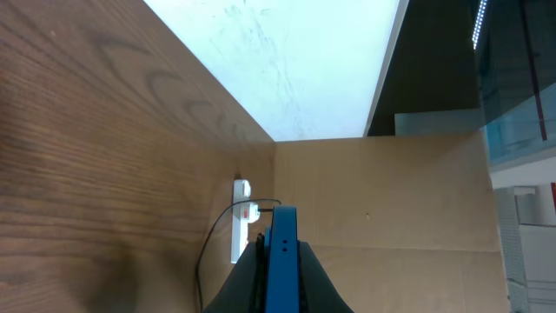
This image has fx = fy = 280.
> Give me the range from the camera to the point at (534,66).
~101 inches
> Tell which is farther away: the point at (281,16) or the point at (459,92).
the point at (459,92)
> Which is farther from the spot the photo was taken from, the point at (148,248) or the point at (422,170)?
the point at (422,170)
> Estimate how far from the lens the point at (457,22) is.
~22 inches
